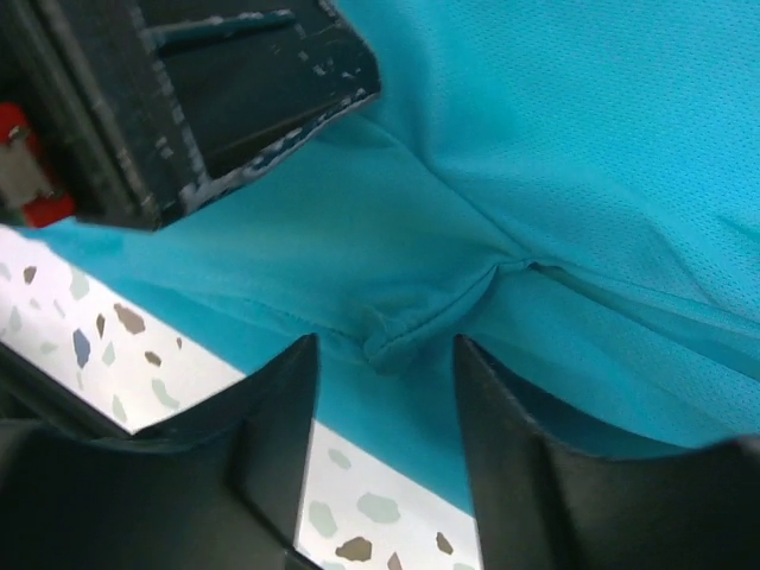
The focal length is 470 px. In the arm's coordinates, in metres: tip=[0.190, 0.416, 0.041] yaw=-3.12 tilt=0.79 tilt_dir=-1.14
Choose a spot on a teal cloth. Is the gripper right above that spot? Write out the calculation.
Teal cloth: pixel (544, 192)
Spot straight below the gripper: (395, 341)
Gap right in the picture ≈ 0.045 m
Gap up in the picture ≈ 0.048 m
Picture right, in the arm's axes = (cos(yaw), sin(yaw)) = (cos(-3.12), sin(-3.12)) = (-1.000, -0.022)
Picture up, in the arm's axes = (-sin(yaw), cos(yaw)) = (0.022, -1.000)
Move = gap right × picture right + gap up × picture up = 0.045 × (-1.000, -0.022) + 0.048 × (0.022, -1.000) = (-0.044, -0.049) m
Goal = tip + move = (0.190, 0.416) + (-0.044, -0.049) = (0.146, 0.367) m
Length of the move = √((-0.044)² + (-0.049)²) = 0.066 m
Lined up (within 0.02 m)? 0.066 ≥ 0.02, so no
